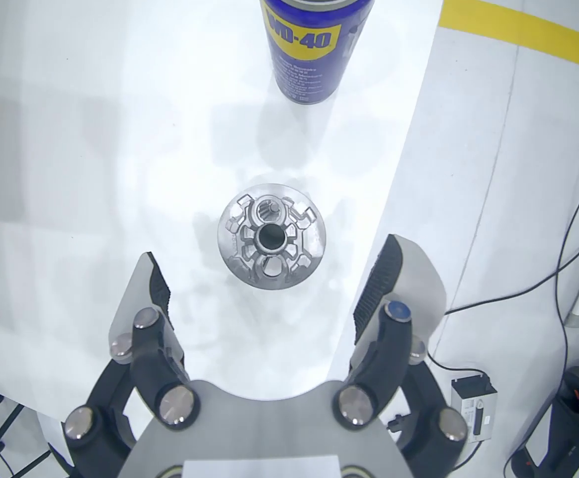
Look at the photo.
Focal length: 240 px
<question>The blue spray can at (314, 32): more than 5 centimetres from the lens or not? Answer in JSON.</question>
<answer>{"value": true}</answer>
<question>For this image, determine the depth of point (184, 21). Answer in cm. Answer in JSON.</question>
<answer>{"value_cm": 14.4}</answer>
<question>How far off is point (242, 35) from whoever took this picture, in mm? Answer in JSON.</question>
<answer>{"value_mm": 145}</answer>
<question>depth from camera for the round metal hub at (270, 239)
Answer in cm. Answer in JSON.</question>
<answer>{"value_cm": 12.6}</answer>
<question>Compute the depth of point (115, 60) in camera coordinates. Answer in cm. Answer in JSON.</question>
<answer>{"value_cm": 15.2}</answer>
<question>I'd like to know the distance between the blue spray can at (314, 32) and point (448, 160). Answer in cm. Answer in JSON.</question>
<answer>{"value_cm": 71.4}</answer>
